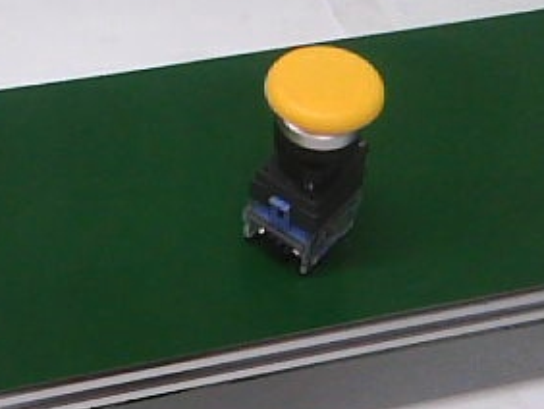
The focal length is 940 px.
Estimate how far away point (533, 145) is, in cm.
39.3
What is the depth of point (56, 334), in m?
0.332
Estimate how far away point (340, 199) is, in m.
0.325
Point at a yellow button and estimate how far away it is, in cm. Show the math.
Pixel: (326, 89)
Endpoints: (265, 90), (382, 90)
Size in pixels = 382 − 265 = 117 px
True size ≈ 3.6 cm
Distance = focal length × true size ÷ size in pixels = 940 × 3.6 ÷ 117 = 28.9 cm
